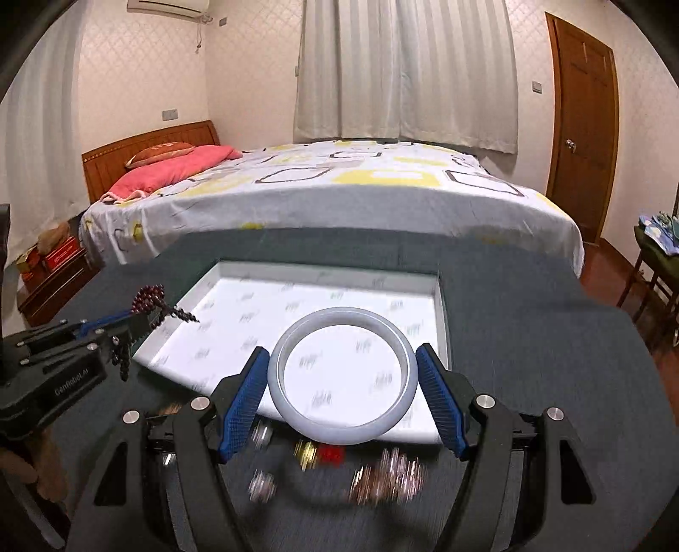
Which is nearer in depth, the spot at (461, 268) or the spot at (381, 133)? The spot at (461, 268)
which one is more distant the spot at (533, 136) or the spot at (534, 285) The spot at (533, 136)
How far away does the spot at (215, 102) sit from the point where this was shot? 168 centimetres
